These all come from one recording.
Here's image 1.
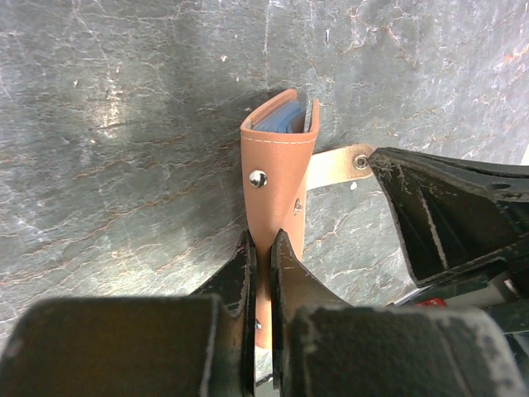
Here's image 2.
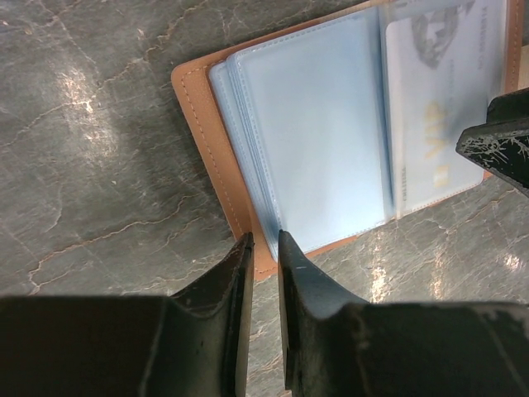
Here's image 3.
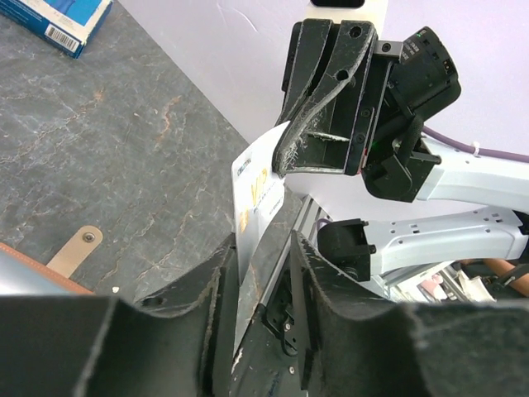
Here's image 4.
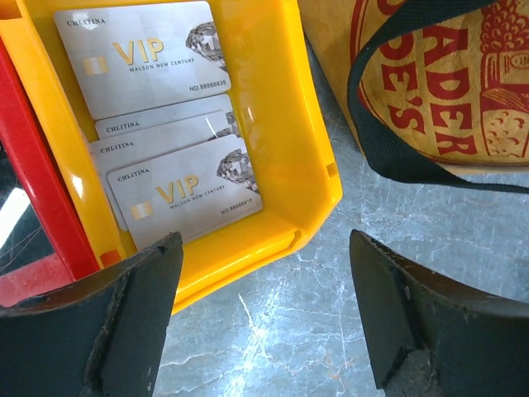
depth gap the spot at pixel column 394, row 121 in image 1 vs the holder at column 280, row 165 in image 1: 13.1 centimetres
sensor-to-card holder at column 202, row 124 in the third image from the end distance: 12.0 centimetres
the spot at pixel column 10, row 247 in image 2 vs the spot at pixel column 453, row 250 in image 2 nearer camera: The spot at pixel column 10, row 247 in image 2
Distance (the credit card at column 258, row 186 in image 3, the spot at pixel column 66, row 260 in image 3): 24.3 centimetres
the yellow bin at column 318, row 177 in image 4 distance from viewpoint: 17.8 centimetres
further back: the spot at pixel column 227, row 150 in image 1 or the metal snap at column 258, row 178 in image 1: The spot at pixel column 227, row 150 in image 1
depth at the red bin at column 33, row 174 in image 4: 10.8 centimetres
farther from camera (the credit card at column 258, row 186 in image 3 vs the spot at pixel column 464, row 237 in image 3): The spot at pixel column 464, row 237 in image 3
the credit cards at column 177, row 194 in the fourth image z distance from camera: 20.4 centimetres
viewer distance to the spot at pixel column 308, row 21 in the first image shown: 16.0 centimetres
